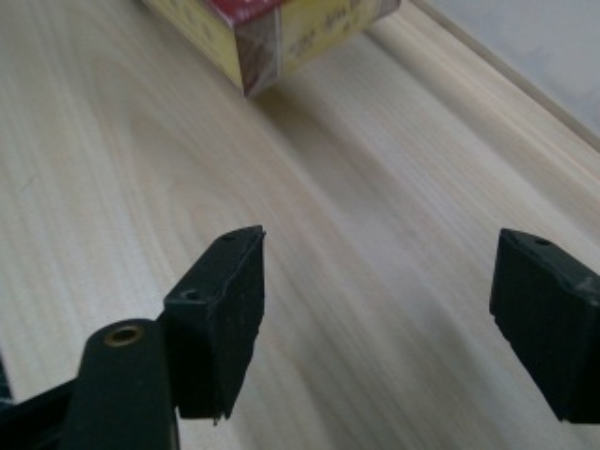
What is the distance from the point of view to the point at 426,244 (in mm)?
135

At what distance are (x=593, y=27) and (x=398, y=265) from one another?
9.8cm

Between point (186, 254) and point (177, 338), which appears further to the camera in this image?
point (186, 254)

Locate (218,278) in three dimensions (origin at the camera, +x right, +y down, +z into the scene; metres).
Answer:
(-0.014, 0.009, 0.071)

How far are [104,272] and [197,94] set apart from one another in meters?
0.081

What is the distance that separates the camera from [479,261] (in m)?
0.130

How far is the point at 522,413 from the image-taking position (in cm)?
11.0

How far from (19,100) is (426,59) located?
0.572 feet

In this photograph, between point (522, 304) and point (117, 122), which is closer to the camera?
point (522, 304)

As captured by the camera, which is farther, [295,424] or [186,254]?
[186,254]

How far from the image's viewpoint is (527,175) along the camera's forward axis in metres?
0.142

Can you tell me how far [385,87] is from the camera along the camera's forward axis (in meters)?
0.166

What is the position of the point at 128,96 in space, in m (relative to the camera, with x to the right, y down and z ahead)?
(-0.072, -0.054, 0.178)

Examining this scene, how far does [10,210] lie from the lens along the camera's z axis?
0.159 meters

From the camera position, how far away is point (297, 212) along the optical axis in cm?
14.6

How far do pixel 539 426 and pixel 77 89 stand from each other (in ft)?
0.698

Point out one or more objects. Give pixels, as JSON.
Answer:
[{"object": "box", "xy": [270, 29]}]

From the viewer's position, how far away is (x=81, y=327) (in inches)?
5.37
